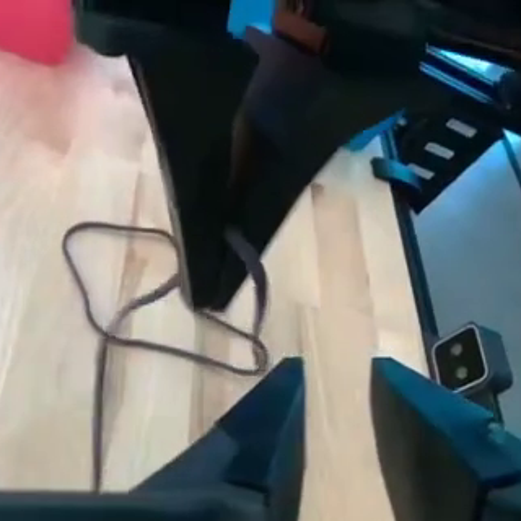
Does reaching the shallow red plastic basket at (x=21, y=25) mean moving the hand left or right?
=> Left.
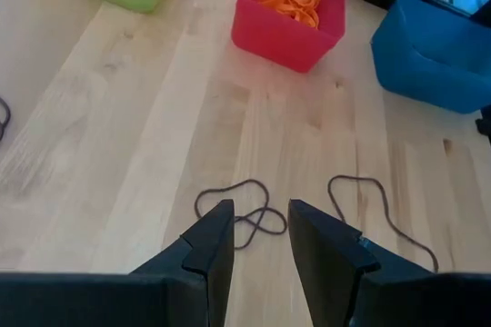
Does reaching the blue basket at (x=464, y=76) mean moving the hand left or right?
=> Right.
